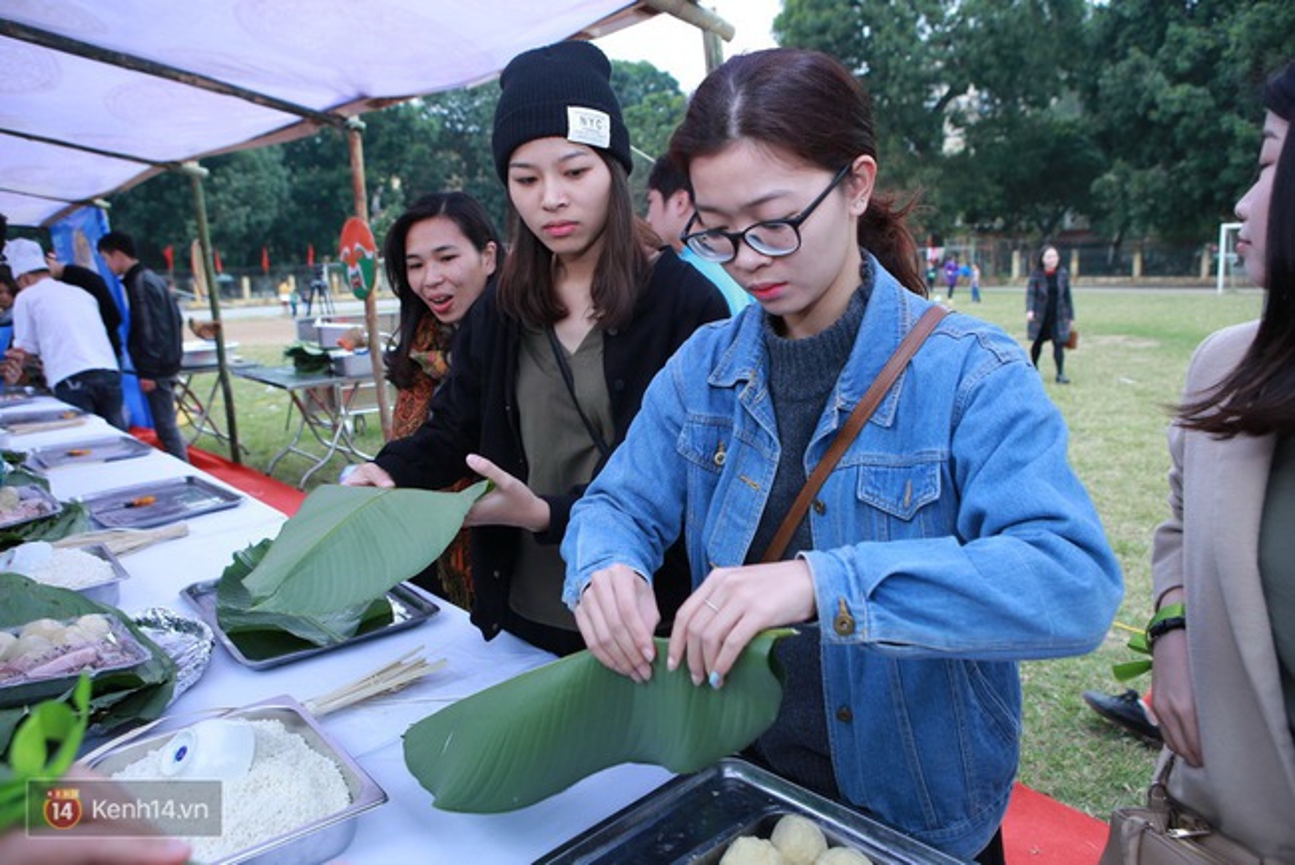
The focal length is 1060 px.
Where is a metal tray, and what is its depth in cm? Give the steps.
Position in the image: (397, 598)
Edge pixels: (210, 626), (439, 610)
Apparent size = √((439 - 210)² + (626 - 610)²) = 230 px
Physical size ≈ 32.8 cm
Distance from the camera = focal length × physical size / apparent size = 1060 × 32.8 / 230 = 151.2 cm
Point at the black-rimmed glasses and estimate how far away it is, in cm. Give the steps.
Position in the image: (756, 234)
Edge pixels: (696, 254), (849, 172)
Apparent size = √((849 - 696)² + (254 - 172)²) = 174 px
Physical size ≈ 17.4 cm
Distance from the camera = focal length × physical size / apparent size = 1060 × 17.4 / 174 = 106.0 cm
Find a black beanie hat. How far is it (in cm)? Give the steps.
Position in the image: (558, 102)
Edge pixels: (495, 110), (616, 100)
Apparent size = √((616 - 495)² + (110 - 100)²) = 121 px
Physical size ≈ 17.0 cm
Distance from the camera = focal length × physical size / apparent size = 1060 × 17.0 / 121 = 148.9 cm
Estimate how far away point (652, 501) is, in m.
1.224
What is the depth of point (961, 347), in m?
1.063
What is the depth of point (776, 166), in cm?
105.1
